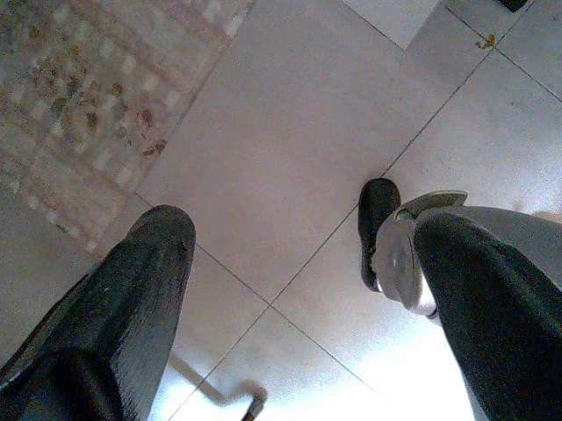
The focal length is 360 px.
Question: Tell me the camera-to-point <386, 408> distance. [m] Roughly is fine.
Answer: 0.66

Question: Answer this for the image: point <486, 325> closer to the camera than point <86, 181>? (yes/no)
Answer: Yes

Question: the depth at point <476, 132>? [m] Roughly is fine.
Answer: 0.58

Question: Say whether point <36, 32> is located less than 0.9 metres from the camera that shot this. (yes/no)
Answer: Yes

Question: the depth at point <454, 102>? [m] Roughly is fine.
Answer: 0.58

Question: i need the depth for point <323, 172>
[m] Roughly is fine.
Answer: 0.62

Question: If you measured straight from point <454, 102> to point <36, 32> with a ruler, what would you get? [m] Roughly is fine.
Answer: 0.75

